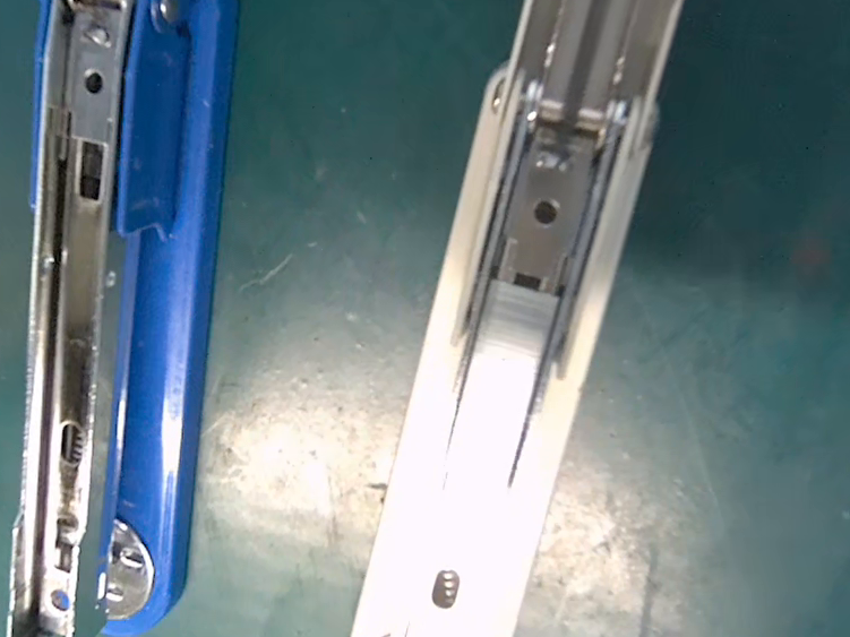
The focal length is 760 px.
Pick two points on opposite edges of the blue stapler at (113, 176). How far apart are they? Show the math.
Real size ≈ 3.7 cm
Edge pixels: (34, 174), (220, 181)
Size in pixels = √((220 - 34)² + (181 - 174)²) = 186 px
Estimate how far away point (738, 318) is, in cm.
15.0
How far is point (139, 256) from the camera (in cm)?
16.6
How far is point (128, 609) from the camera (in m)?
0.192
